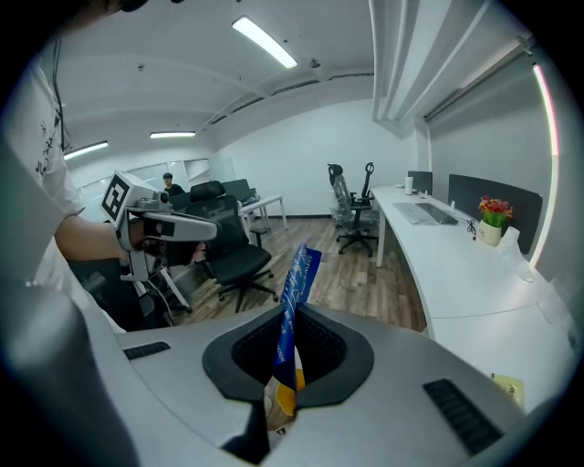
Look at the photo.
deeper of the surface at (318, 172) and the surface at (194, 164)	surface at (194, 164)
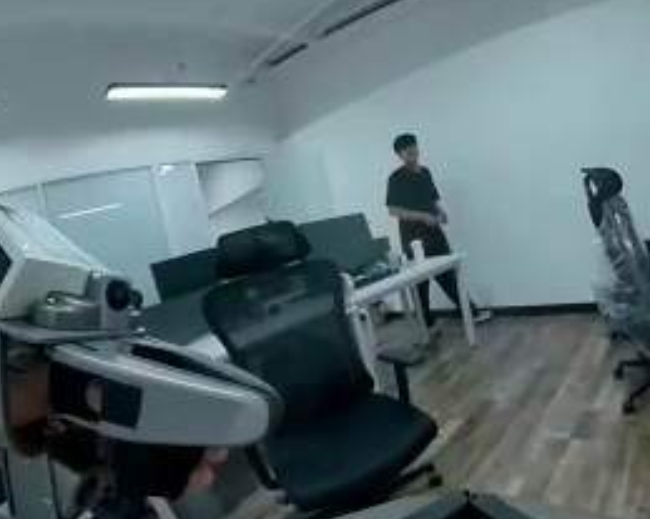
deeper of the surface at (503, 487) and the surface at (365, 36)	surface at (365, 36)
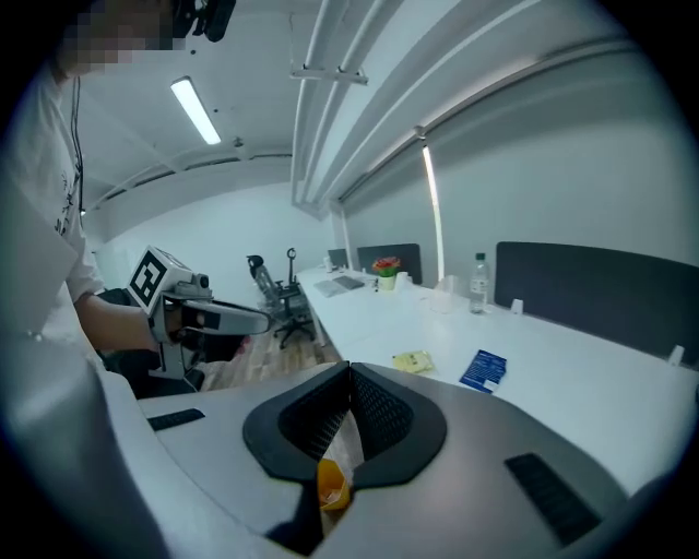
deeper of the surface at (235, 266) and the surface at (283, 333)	surface at (235, 266)
